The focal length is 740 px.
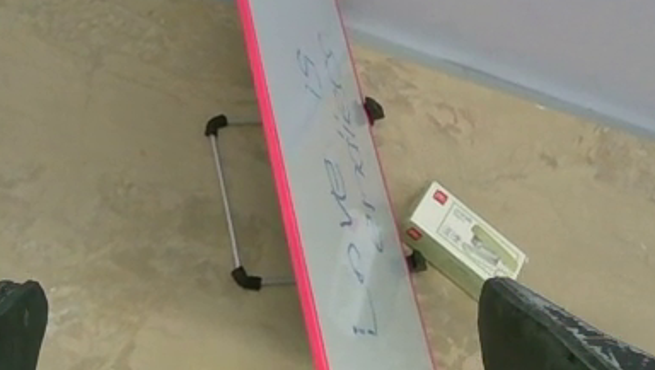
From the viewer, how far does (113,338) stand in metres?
0.541

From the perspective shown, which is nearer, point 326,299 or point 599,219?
point 326,299

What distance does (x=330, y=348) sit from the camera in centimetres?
35.2

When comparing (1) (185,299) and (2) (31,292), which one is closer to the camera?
(2) (31,292)

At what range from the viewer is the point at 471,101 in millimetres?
793

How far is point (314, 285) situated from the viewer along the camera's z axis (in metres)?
0.365

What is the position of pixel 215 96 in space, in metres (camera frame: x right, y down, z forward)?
(-0.103, -0.081, 0.667)

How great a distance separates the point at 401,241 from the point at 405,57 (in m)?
0.223

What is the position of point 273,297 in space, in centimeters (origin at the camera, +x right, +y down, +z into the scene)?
(-4.5, 9.3, 60.6)

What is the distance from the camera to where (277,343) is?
0.591 m

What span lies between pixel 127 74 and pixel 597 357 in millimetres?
595

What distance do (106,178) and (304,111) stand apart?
0.216 m

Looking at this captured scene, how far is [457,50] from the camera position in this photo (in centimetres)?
79.7

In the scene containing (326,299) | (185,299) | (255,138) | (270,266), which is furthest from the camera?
(255,138)

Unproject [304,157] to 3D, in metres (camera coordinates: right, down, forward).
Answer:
(-0.014, -0.016, 0.424)

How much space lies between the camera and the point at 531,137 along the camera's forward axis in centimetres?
80.7

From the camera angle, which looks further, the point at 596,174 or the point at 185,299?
the point at 596,174

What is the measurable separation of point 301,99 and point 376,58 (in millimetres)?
325

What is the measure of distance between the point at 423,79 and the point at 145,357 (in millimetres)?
412

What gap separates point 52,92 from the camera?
0.605m

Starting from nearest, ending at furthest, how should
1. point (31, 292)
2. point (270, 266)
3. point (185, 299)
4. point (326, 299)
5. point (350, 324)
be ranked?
1. point (31, 292)
2. point (326, 299)
3. point (350, 324)
4. point (185, 299)
5. point (270, 266)

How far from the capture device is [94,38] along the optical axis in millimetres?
643

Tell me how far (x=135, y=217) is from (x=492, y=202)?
0.356 m
